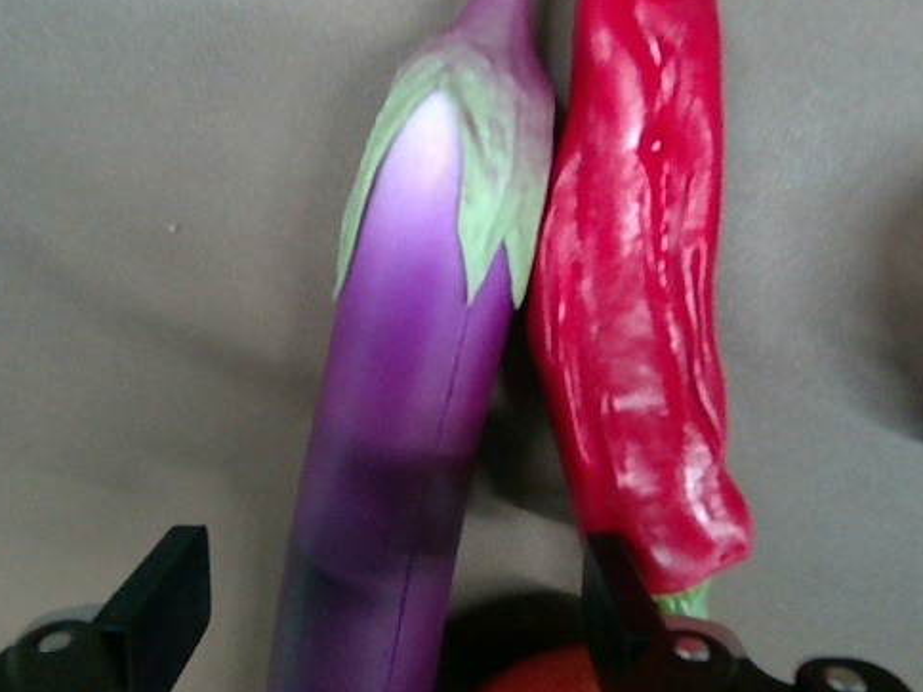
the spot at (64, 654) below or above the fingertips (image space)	below
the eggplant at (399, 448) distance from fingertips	40 millimetres
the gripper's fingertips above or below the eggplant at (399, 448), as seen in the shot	below
